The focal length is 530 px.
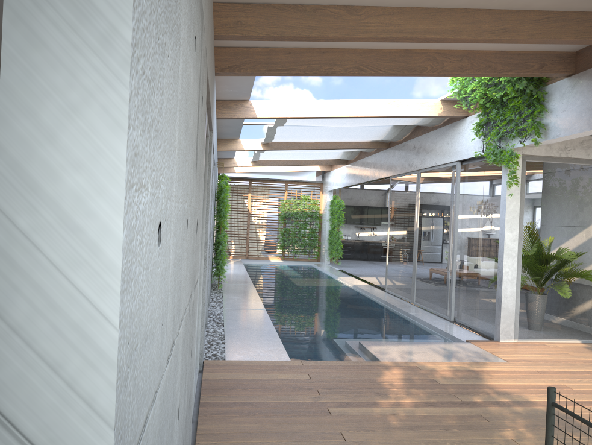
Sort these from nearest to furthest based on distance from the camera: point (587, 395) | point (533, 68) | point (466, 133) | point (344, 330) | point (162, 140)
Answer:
point (162, 140)
point (587, 395)
point (533, 68)
point (344, 330)
point (466, 133)

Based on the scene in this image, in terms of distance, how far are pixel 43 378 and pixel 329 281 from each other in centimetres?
1441

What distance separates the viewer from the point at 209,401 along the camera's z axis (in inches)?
180

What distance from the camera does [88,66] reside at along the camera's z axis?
595 mm

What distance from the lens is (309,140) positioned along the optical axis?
12.0m

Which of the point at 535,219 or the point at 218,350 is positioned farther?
the point at 535,219

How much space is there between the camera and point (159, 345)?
41.8 inches

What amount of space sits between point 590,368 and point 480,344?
4.54 ft

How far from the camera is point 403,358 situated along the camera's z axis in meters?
6.39

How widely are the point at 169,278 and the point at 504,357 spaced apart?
6.34m

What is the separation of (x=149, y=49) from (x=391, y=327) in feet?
27.4

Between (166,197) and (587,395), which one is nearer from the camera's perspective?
(166,197)

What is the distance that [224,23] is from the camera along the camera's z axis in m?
4.44

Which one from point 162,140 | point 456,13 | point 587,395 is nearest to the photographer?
point 162,140

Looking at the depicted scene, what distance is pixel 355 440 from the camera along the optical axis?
3.92 meters

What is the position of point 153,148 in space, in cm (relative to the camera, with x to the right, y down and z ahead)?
(-22, -12, 83)

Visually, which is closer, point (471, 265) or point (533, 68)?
point (533, 68)

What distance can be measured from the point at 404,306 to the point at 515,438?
646 cm

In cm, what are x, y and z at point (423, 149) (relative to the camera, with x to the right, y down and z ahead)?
(254, -146, 1068)

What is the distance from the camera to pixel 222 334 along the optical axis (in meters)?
7.23

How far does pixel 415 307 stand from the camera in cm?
1054

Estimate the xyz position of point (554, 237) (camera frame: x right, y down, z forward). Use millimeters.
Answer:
(3708, 212, 7680)

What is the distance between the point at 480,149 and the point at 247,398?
5574 millimetres
